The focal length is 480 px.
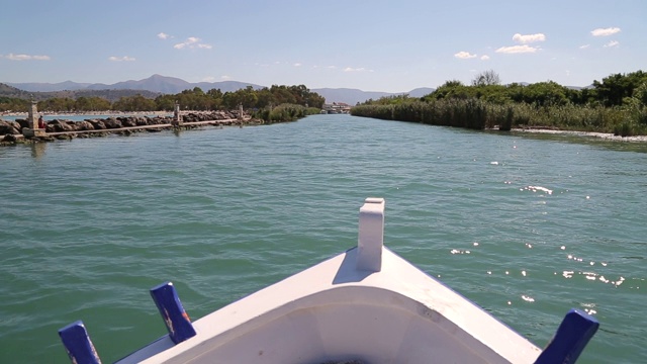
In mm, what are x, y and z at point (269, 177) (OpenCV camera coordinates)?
(-1661, -140, 14664)

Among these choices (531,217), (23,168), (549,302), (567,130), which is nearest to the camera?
(549,302)

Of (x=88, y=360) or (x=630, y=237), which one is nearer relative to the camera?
(x=88, y=360)

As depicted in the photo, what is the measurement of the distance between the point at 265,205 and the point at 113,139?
23004 millimetres

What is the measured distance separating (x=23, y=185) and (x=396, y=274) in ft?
45.3

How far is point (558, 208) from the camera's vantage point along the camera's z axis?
33.6 feet

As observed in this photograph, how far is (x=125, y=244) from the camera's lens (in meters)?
7.59

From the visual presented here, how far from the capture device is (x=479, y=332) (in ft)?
6.93

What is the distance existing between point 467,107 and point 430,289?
38524mm

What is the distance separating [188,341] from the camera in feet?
7.29

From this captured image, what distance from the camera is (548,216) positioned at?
9.51m

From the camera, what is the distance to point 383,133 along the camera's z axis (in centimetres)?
3494

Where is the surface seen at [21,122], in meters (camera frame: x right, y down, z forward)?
(-18.33, -3.59, 29.02)

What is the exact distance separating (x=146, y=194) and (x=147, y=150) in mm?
12166

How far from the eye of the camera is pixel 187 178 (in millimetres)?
14375

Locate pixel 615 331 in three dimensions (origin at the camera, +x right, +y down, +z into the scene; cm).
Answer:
(295, 151, 482)

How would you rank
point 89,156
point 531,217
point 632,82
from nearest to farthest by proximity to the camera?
point 531,217 → point 89,156 → point 632,82

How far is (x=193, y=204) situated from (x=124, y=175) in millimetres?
5595

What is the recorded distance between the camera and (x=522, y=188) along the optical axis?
12.4 m

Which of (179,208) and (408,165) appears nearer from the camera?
(179,208)

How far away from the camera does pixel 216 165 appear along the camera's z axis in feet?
57.6

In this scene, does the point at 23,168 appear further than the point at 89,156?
No

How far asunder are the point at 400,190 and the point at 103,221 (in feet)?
22.7
